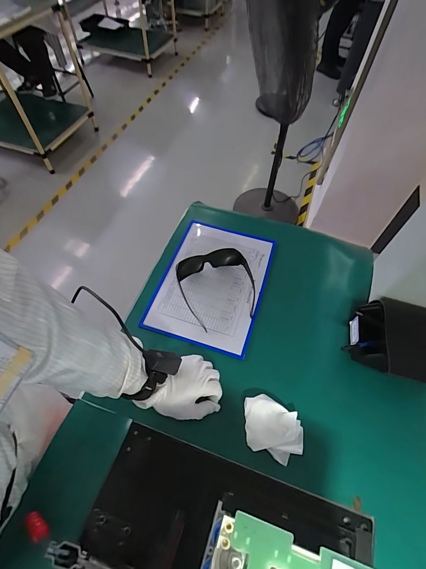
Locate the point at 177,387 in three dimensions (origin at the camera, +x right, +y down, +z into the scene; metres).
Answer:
(-0.059, 0.169, 0.478)

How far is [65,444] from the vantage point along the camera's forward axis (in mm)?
475

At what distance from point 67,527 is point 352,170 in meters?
1.53

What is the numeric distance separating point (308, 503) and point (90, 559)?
0.31 meters

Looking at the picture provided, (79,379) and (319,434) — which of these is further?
(319,434)

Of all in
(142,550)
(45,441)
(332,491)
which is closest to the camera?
(142,550)

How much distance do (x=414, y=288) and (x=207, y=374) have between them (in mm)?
403

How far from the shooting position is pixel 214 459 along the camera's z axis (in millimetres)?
472

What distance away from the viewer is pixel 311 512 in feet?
1.42

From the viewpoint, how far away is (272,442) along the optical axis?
18.61 inches

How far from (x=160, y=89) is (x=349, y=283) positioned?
8.340ft

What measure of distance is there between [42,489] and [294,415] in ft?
1.35

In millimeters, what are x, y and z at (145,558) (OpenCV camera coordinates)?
(-90, 367, 389)

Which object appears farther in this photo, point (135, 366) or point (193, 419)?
point (193, 419)

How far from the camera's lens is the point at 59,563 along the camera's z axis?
36.2 cm

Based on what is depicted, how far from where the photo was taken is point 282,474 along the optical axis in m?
0.46

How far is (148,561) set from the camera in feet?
1.27

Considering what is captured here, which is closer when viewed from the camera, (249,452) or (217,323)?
(249,452)

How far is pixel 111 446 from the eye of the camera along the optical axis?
1.573ft

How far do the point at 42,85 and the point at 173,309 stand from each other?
2292 mm

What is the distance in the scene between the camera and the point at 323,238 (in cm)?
70.2

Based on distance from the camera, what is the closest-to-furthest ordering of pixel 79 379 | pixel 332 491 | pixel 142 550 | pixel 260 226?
pixel 79 379
pixel 142 550
pixel 332 491
pixel 260 226

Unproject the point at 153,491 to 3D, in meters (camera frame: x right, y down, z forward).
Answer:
(-0.091, 0.318, 0.445)
